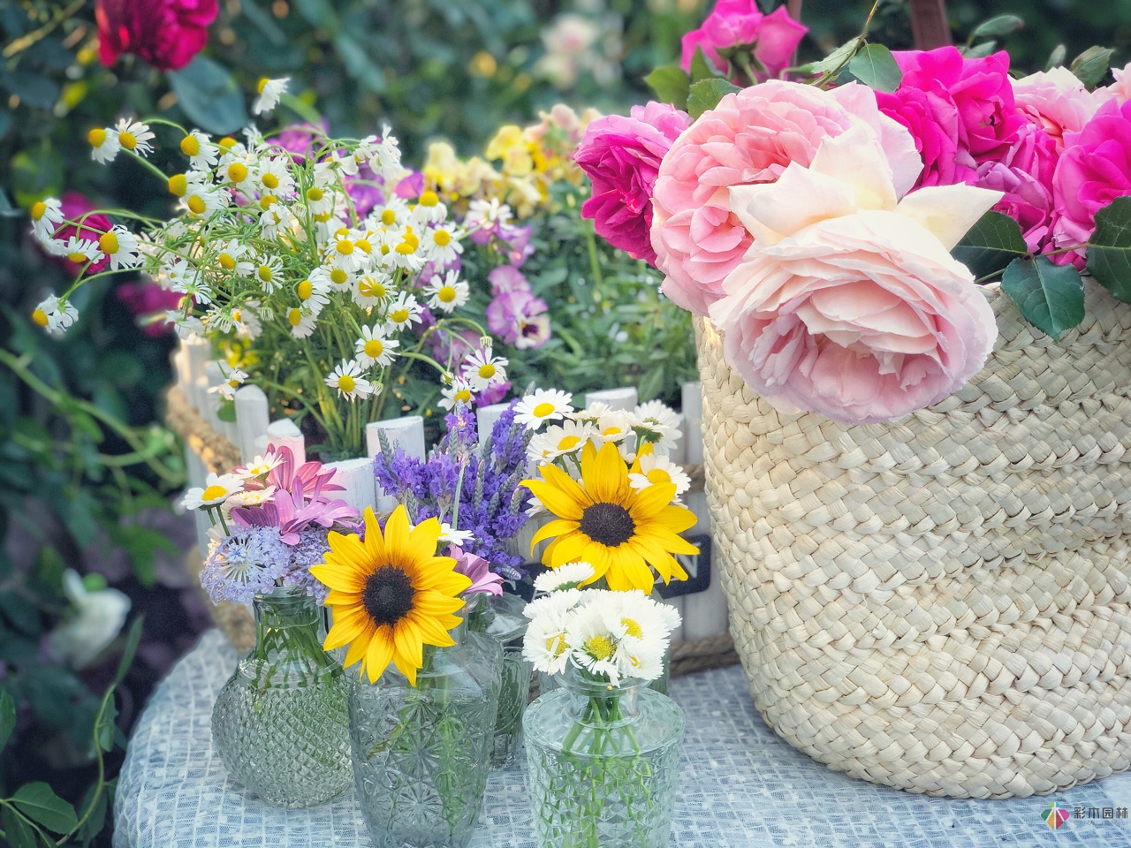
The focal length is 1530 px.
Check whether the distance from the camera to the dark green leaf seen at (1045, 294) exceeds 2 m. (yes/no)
No.

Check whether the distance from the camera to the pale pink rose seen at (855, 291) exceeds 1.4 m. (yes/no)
No.

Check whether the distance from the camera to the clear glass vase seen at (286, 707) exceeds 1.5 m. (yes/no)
No.

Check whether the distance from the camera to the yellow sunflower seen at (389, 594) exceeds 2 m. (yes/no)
No.

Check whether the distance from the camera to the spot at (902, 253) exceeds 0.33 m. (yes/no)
Yes.

